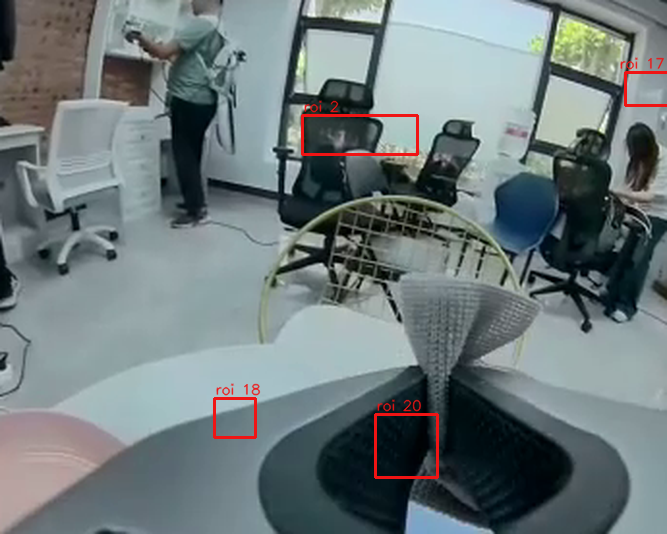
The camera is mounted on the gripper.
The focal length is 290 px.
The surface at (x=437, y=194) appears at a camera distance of 2.16 m.
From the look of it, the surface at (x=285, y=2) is 2.27 m from the camera.
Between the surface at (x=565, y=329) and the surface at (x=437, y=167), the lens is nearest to the surface at (x=565, y=329).
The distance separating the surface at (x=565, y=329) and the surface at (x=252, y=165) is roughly 3.13 m.
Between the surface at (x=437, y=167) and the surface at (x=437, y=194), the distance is 0.30 m.
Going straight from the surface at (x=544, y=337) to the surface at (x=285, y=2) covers 3.54 m.
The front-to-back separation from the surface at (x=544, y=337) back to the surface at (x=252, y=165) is 1.74 m.
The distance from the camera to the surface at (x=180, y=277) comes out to 1.68 m.
